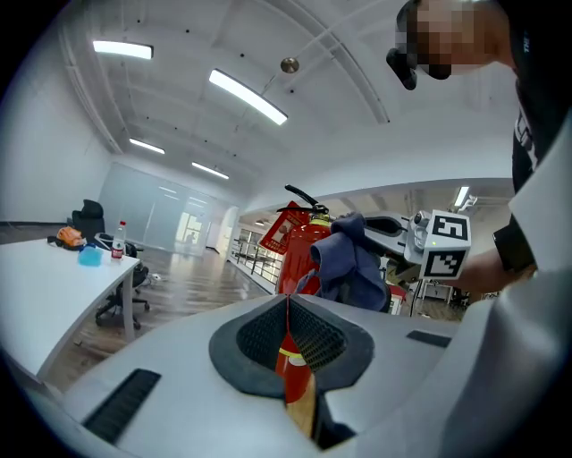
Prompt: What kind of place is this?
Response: a large indoor office or workspace

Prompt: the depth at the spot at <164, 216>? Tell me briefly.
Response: It's about 3.56 meters away.

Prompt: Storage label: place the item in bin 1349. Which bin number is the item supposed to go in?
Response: bin 1349

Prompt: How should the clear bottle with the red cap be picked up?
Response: gently around its body, kept upright

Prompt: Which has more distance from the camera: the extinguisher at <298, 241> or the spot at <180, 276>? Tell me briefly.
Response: The spot at <180, 276> is the more distant one.

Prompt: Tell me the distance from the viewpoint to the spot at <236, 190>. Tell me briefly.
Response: The depth is 5.35 meters.

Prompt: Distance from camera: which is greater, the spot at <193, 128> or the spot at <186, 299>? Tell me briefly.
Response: The spot at <193, 128>.

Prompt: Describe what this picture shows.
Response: A gripper faces a red fire extinguisher and a blue cloth held by another gripper with a black-and-white marker cube, with a person at the right and a white table at the left of a large room.

